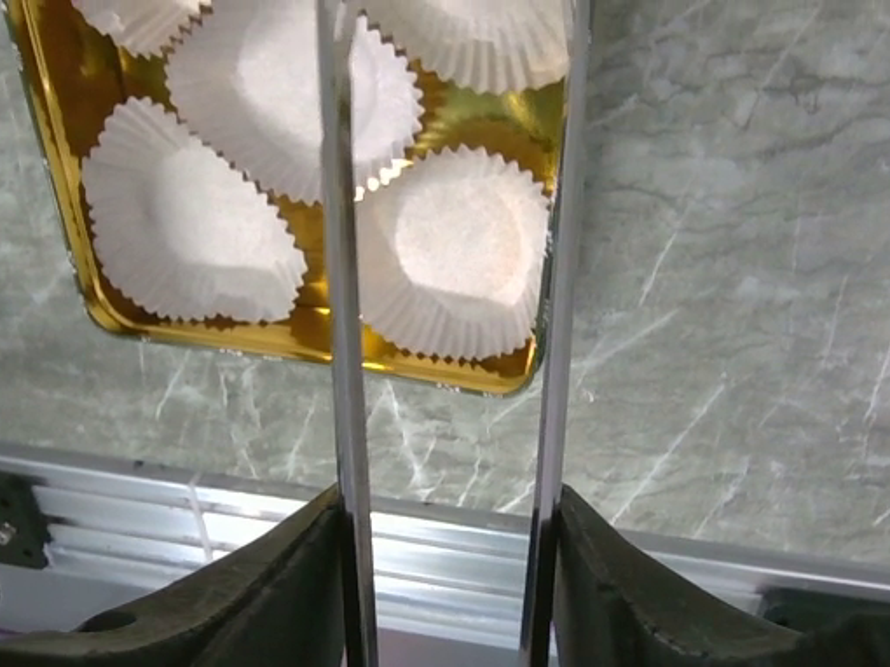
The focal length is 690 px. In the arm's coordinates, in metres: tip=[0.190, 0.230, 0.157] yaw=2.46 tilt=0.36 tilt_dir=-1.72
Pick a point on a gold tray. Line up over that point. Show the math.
Gold tray: pixel (75, 74)
Spot straight below the gripper: (531, 277)
Offset right in the image: about -0.149 m
Offset up in the image: about 0.071 m
Image right, in the arm's axes = (cos(yaw), sin(yaw)) = (cos(2.46), sin(2.46)) = (-0.777, 0.630)
Image up, in the arm's axes = (-sin(yaw), cos(yaw)) = (-0.630, -0.777)
Move = offset right * image right + offset up * image up = -0.149 * (-0.777, 0.630) + 0.071 * (-0.630, -0.777) = (0.071, -0.149) m
New position = tip + move = (0.190, 0.230) + (0.071, -0.149) = (0.261, 0.081) m
Length of the move = sqrt(0.071^2 + (-0.149)^2) = 0.165 m
Already lined up (within 0.02 m)? 0.165 >= 0.02, so no
